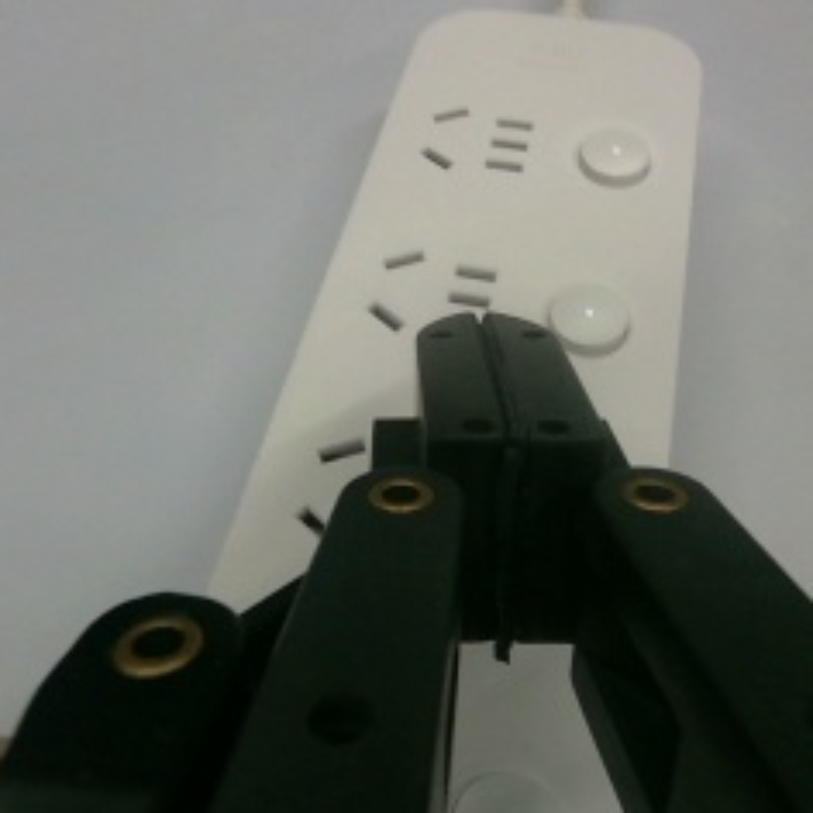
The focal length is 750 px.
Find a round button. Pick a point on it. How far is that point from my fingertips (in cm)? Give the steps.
Where the fingertips would meet: at (494, 427), depth ≈ 11.2 cm
Round button: at (590, 315), depth ≈ 13.8 cm
Forward = object depth − fingertip depth = 13.8 − 11.2 = 2.6 cm
Right of the fingertips ≈ 2.0 cm
Down from the fingertips ≈ -2.0 cm
Distance = √(forward² + right² + down²) = √(2.6² + 2.0² + (-2.0)²) = 3.8 cm
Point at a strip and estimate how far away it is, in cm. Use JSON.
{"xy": [539, 191], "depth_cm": 15.8}
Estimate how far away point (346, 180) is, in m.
0.205
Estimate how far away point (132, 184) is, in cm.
20.9
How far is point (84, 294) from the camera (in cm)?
18.9
